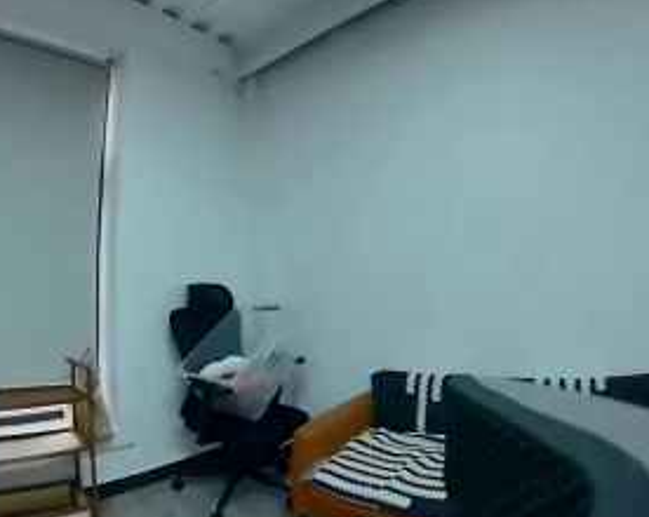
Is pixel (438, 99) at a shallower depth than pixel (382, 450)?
nope

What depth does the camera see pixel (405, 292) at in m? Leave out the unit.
1.91

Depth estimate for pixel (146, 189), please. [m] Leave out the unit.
1.78

